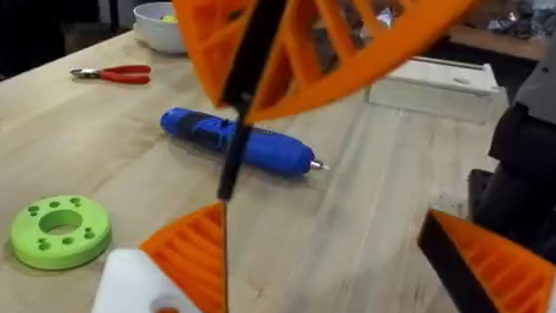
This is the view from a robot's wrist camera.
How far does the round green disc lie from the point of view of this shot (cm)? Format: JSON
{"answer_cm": 38.1}
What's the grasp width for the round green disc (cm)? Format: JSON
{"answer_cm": 8.8}
